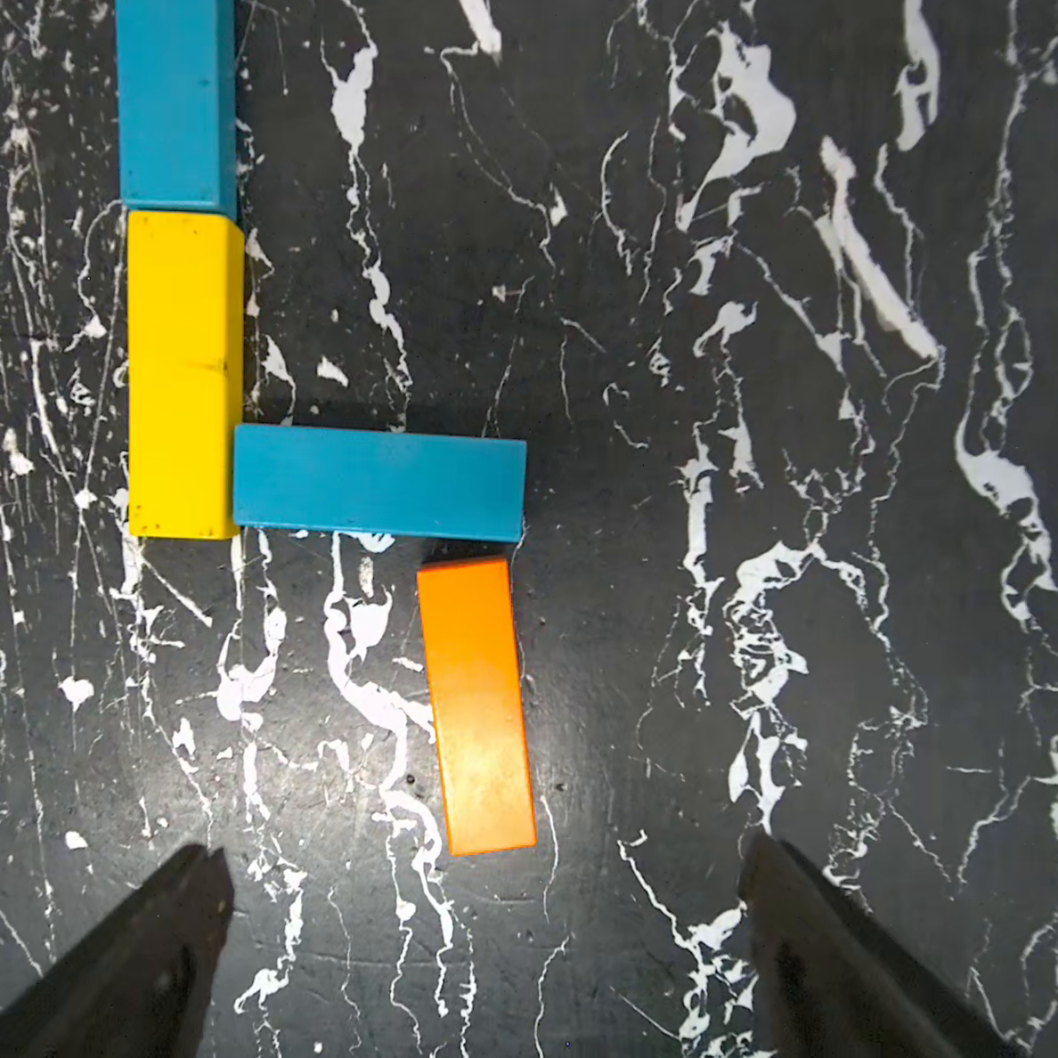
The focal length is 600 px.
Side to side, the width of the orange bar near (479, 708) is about 1.1 inches.
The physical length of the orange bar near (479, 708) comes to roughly 3.5 inches.
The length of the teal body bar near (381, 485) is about 3.5 inches.
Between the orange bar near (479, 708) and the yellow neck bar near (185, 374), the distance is 5.2 inches.
